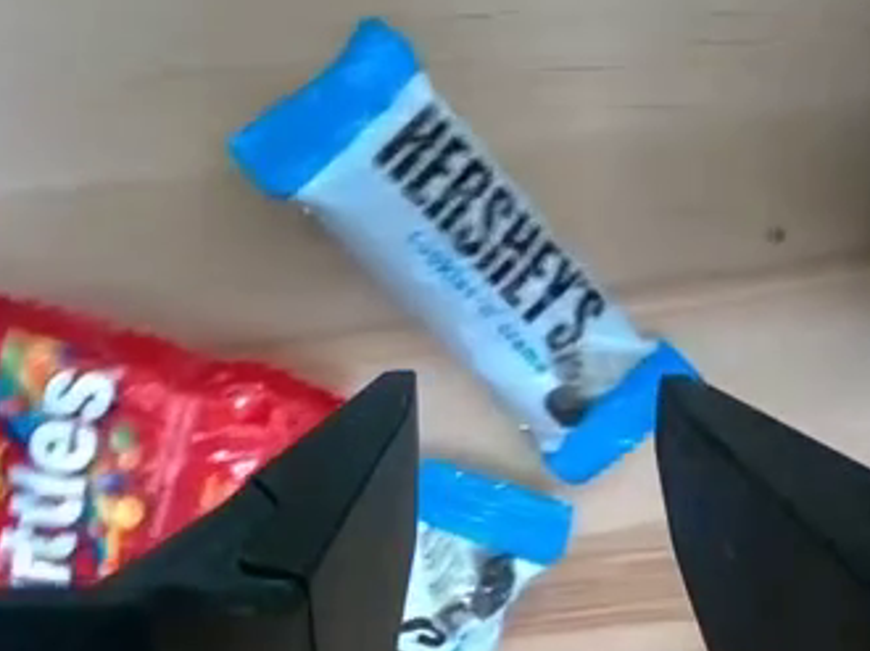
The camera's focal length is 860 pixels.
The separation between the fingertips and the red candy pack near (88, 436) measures 0.08 m.
